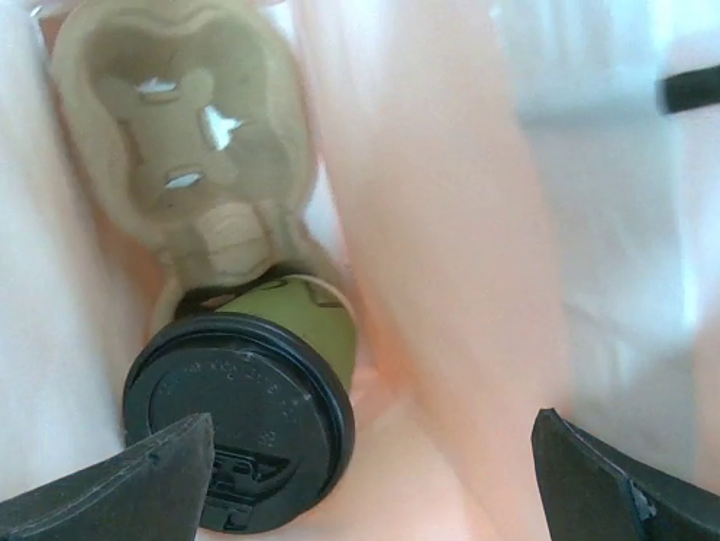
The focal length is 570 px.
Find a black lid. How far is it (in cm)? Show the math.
Position in the image: (277, 402)
Edges: (163, 331), (316, 502)
Span in the image = √((316 - 163)² + (502 - 331)²) = 229 px
Actual span ≈ 8.3 cm
Distance from the camera = focal length · actual span / span in the image = 570 · 8.3 / 229 = 20.7 cm
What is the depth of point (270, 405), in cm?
20.0
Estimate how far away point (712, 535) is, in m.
0.07
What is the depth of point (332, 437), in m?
0.20
